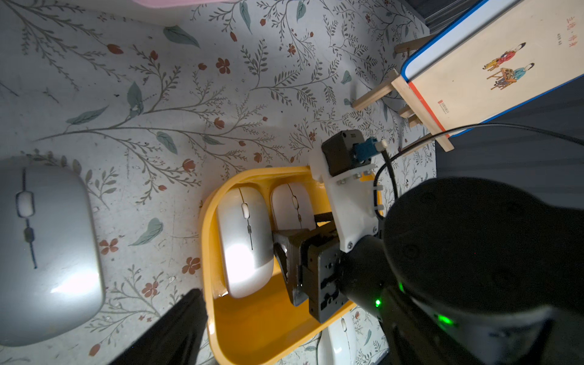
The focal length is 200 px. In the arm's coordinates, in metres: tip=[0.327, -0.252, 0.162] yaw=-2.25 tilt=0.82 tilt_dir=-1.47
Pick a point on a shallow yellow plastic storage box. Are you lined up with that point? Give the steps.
Shallow yellow plastic storage box: at (258, 327)
Where the gripper would land if lowered straight down: (212, 248)
Error right in the image ≈ 0.045 m
Error up in the image ≈ -0.079 m
Image right, in the arm's axes = (cos(yaw), sin(yaw)) = (cos(-2.25), sin(-2.25)) = (-0.628, -0.778)
Image up, in the arm's axes = (-sin(yaw), cos(yaw)) = (0.778, -0.628)
Move = error right × image right + error up × image up = 0.045 × (-0.628, -0.778) + (-0.079) × (0.778, -0.628) = (-0.090, 0.015) m
Target = tip + move = (0.327, -0.252) + (-0.090, 0.015) = (0.237, -0.237) m
Length of the move = √((-0.090)² + 0.015²) = 0.091 m
Lined up (within 0.02 m)? 0.091 ≥ 0.02, so no
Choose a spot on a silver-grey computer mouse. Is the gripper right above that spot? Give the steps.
Silver-grey computer mouse: at (51, 282)
Where the gripper would land if lowered straight down: (212, 248)
Error right in the image ≈ -0.102 m
Error up in the image ≈ -0.007 m
Image right, in the arm's axes = (cos(yaw), sin(yaw)) = (cos(-2.25), sin(-2.25)) = (-0.628, -0.778)
Image up, in the arm's axes = (-sin(yaw), cos(yaw)) = (0.778, -0.628)
Move = error right × image right + error up × image up = -0.102 × (-0.628, -0.778) + (-0.007) × (0.778, -0.628) = (0.059, 0.084) m
Target = tip + move = (0.327, -0.252) + (0.059, 0.084) = (0.386, -0.168) m
Length of the move = √(0.059² + 0.084²) = 0.103 m
Lined up (within 0.02 m)? 0.103 ≥ 0.02, so no
